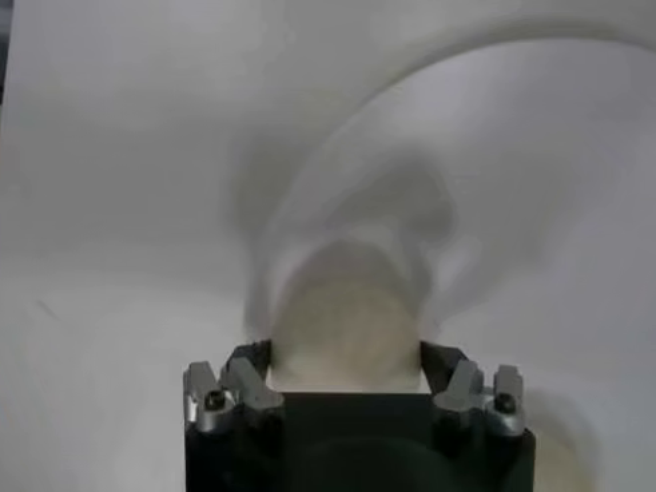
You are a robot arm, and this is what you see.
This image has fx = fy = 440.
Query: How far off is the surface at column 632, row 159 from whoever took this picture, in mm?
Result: 236
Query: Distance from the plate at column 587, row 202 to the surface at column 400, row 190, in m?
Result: 0.103
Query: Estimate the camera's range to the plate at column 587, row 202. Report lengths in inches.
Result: 9.5
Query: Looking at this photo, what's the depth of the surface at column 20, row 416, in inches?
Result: 10.5
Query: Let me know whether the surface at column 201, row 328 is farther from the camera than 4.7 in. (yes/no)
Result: Yes
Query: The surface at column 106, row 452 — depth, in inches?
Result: 10.4
